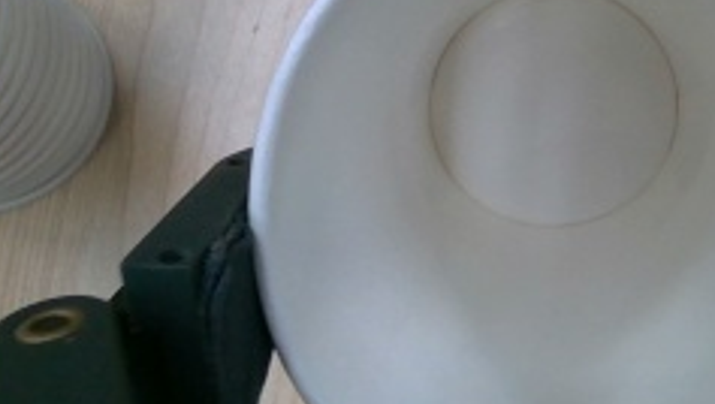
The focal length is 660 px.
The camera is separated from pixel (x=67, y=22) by 0.19 m.
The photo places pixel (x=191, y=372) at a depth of 0.08 m.
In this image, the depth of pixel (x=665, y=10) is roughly 0.10 m.
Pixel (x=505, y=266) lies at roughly 0.13 m from the camera.
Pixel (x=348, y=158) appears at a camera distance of 0.10 m.
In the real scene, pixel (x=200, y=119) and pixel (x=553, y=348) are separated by 0.14 m, point to point.
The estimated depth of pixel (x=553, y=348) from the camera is 0.10 m.
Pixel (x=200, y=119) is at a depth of 0.21 m.
